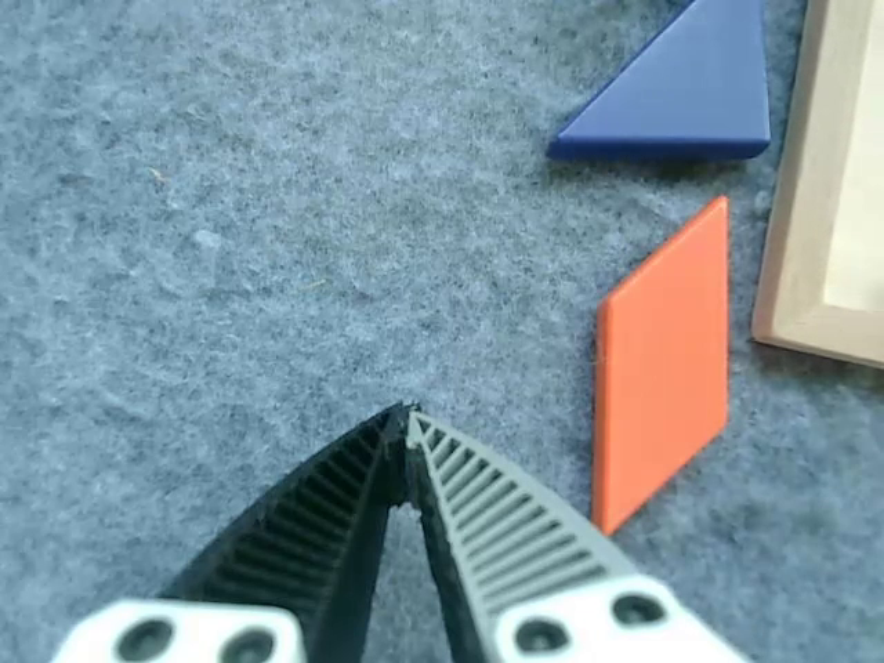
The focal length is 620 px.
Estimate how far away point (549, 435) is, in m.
0.13
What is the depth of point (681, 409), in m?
0.13
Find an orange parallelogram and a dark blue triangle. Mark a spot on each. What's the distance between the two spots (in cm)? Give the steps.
Orange parallelogram: at (660, 379), depth ≈ 12.7 cm
Dark blue triangle: at (688, 100), depth ≈ 13.1 cm
Difference in the image plane ≈ 5.8 cm
Depth difference = 13.1 - 12.7 = 0.4 cm
Distance = sqrt(difference in the image plane^2 + depth difference^2) = sqrt(5.8^2 + 0.4^2) = 5.8 cm
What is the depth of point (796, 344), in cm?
12.9
